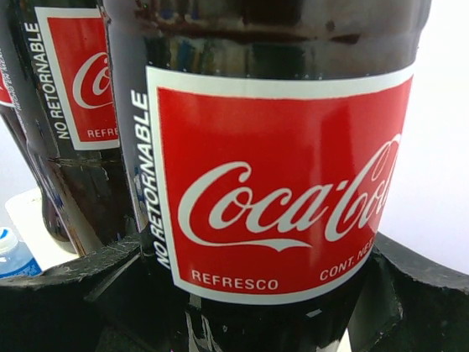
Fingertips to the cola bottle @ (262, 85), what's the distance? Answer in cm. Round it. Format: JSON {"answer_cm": 11}
